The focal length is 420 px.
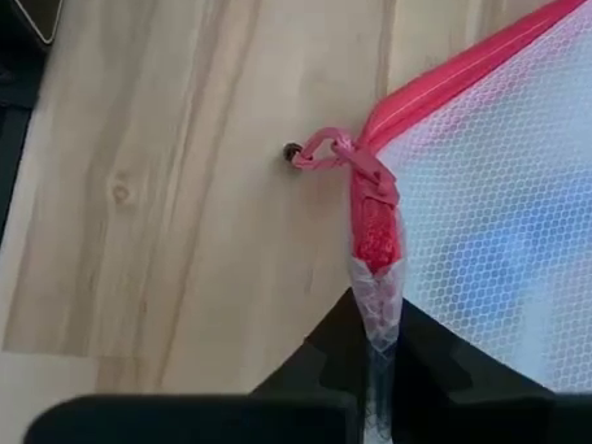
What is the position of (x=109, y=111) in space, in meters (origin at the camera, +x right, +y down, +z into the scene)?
(-0.071, -0.042, 0.166)

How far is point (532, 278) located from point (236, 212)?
14.5 cm

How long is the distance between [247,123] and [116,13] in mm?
65

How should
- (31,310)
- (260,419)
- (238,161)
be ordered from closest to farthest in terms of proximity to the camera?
(260,419)
(31,310)
(238,161)

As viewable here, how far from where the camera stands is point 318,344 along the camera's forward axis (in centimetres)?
7.2

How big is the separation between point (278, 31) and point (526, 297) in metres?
0.171

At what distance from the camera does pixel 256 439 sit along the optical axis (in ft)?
0.115

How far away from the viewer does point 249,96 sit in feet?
0.601

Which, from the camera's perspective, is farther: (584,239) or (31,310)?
(584,239)

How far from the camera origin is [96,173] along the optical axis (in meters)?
0.162

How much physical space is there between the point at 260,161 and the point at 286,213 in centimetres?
2.5

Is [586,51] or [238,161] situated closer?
[238,161]

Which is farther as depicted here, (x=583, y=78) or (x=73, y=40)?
(x=583, y=78)

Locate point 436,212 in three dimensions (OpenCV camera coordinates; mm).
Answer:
(65, -4, 189)

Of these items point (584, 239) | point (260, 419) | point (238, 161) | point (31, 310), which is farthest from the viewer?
point (584, 239)

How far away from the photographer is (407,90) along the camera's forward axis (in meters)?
0.197

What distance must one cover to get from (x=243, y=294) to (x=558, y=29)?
8.41 inches

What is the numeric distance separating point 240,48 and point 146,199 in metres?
0.077

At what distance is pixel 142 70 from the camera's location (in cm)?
17.1

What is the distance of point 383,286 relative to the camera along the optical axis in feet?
0.313

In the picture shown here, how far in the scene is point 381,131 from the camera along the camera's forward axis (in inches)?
7.42

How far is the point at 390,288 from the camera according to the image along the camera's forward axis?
8.9cm

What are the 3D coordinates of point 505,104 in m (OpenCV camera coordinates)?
(0.106, -0.059, 0.204)
